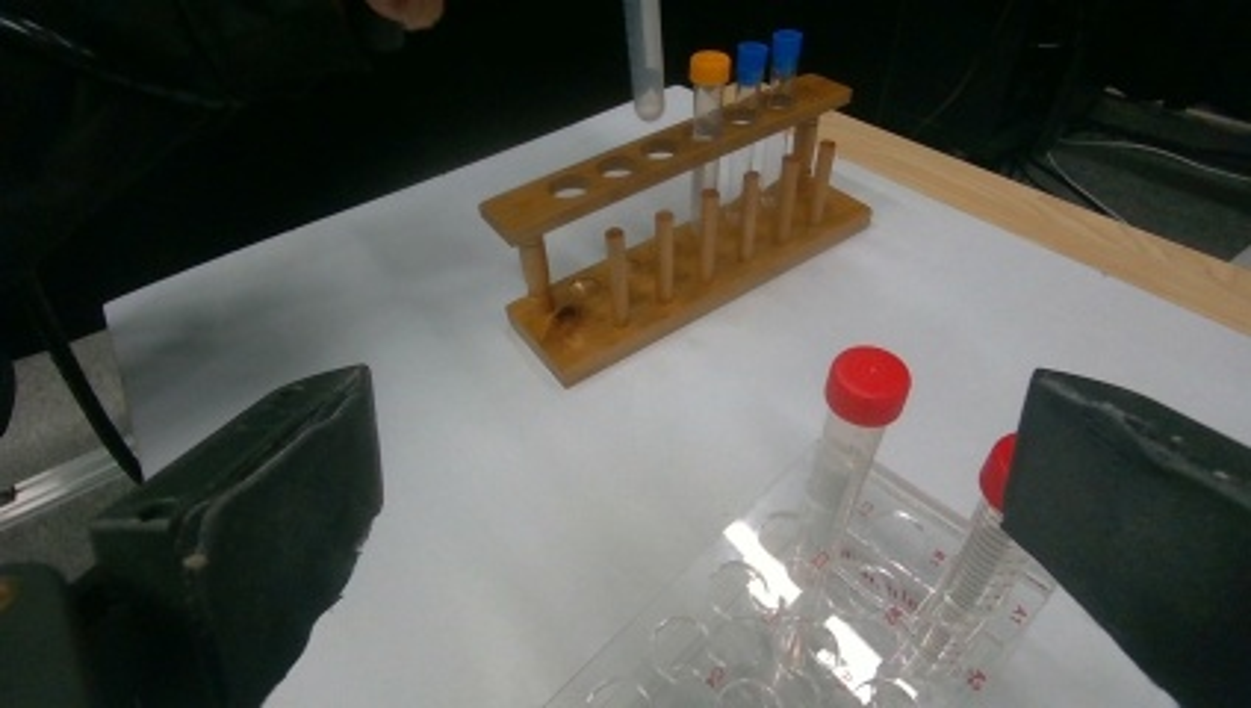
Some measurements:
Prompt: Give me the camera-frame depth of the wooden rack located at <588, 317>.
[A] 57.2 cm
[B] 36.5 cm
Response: [B]

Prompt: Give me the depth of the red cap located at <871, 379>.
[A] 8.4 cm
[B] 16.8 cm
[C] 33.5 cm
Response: [B]

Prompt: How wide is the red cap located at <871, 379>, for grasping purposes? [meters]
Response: 0.020 m

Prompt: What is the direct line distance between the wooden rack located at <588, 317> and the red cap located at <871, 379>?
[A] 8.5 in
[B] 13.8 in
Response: [A]

